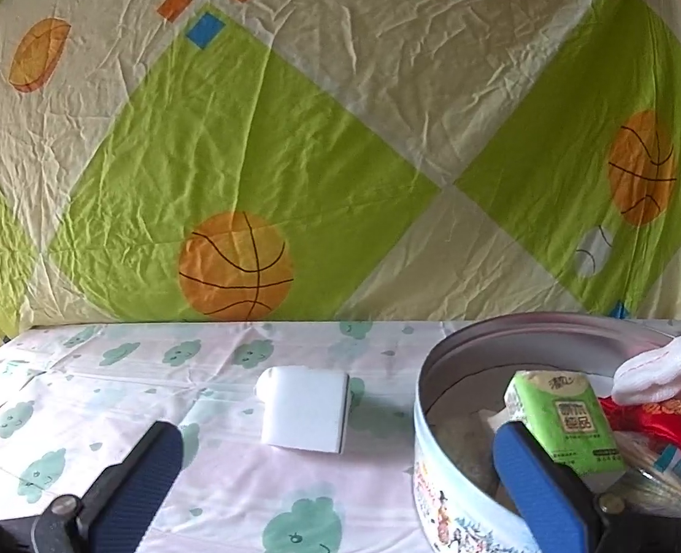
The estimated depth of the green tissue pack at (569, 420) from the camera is 15 cm.
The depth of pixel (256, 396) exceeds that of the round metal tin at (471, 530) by 20 cm.
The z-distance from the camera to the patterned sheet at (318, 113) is 38 cm.
